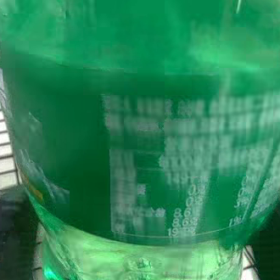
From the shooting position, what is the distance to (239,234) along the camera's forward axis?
0.072 m

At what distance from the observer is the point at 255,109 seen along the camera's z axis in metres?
0.053

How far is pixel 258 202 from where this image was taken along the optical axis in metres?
0.066

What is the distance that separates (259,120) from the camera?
55mm

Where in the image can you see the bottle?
(136, 130)

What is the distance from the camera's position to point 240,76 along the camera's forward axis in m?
0.049

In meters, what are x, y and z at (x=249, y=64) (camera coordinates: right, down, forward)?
(0.015, -0.011, 0.049)

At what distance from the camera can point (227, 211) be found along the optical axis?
63 mm

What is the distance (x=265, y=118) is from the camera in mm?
56

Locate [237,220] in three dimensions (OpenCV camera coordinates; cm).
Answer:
(1.9, 1.6, 6.6)

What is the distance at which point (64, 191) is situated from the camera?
60 mm
